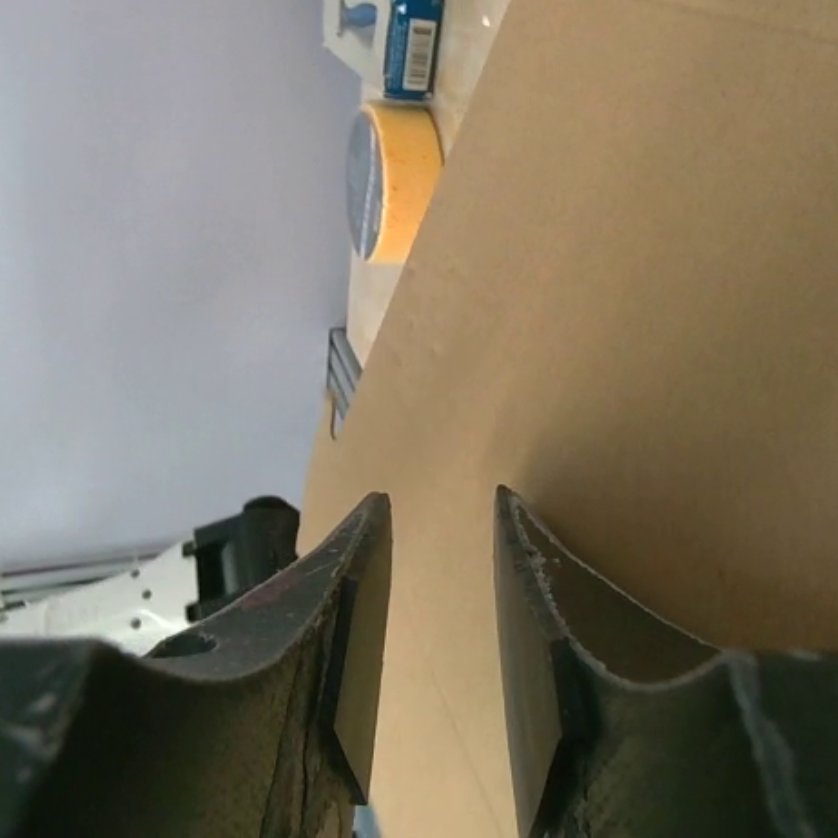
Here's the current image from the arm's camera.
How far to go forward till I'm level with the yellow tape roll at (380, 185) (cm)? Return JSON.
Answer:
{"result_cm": 29.9}
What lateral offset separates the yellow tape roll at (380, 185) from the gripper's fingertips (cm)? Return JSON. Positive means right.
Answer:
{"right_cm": -4.4}
